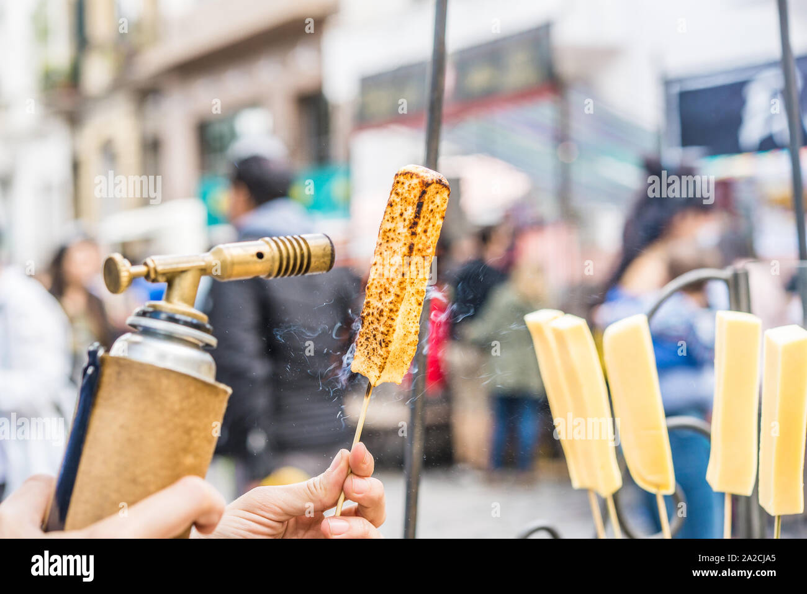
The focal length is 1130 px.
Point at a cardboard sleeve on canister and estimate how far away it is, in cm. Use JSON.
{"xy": [142, 437], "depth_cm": 58.1}
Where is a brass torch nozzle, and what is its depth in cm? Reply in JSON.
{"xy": [223, 267], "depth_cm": 61.7}
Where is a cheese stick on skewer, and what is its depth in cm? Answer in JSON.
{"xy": [400, 281], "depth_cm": 64.1}
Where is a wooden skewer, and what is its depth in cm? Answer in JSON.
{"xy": [357, 438], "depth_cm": 67.4}
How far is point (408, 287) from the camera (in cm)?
64.2
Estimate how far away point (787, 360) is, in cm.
68.4
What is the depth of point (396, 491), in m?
0.715
